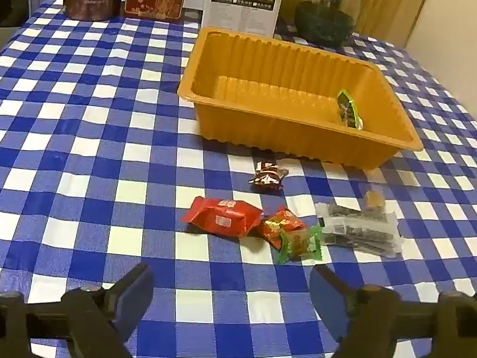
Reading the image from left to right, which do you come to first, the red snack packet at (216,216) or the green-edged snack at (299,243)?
the red snack packet
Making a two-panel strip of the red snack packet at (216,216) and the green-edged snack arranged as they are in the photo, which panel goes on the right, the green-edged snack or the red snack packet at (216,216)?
the green-edged snack
